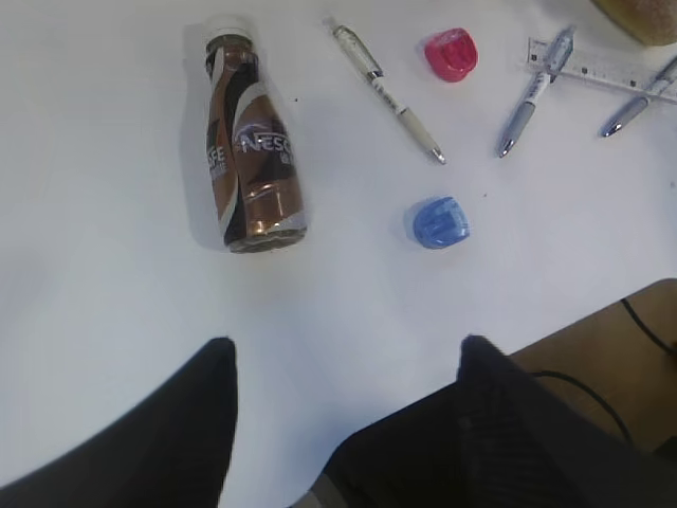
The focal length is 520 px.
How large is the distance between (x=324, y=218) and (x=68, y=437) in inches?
8.87

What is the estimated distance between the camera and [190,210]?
376 mm

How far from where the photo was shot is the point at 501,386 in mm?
93

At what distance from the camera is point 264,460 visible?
0.365m

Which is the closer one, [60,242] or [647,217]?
[60,242]

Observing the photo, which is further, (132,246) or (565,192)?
(565,192)

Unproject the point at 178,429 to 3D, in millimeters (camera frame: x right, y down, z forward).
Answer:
(-25, 30, 81)

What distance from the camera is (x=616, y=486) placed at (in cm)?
6.4

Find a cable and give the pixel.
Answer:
[644,328]

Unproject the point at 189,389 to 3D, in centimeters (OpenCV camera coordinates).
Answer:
(-2.6, 2.7, 9.2)

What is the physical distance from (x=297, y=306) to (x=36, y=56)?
254 millimetres

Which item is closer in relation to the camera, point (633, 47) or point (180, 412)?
point (180, 412)

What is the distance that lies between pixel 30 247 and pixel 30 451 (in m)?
0.131

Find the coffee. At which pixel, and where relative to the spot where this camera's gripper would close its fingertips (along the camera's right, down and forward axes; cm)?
[249,147], offset (-6.0, -8.9, 21.4)

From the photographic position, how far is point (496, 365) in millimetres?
101

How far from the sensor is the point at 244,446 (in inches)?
14.31

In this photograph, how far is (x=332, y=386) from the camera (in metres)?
0.382

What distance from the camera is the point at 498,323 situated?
419 millimetres

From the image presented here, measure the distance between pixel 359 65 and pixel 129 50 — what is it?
0.172 metres
